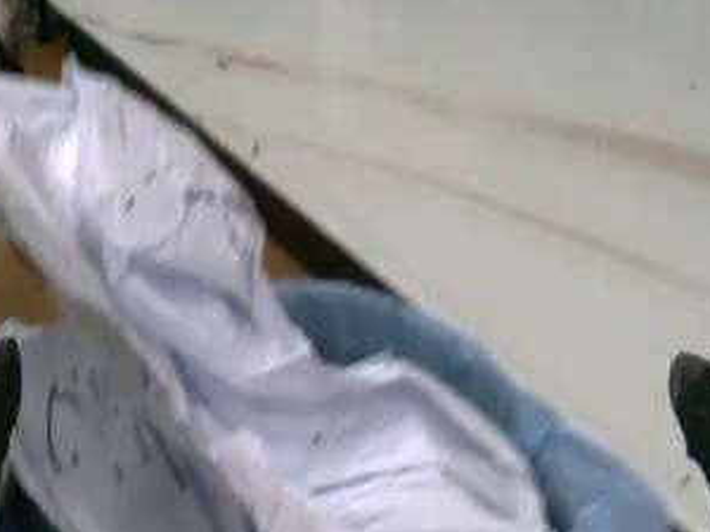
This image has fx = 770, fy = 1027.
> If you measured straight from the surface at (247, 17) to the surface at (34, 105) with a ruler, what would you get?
~18.5 inches
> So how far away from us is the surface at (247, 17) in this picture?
~24.9 inches
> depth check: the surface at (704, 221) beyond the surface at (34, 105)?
yep
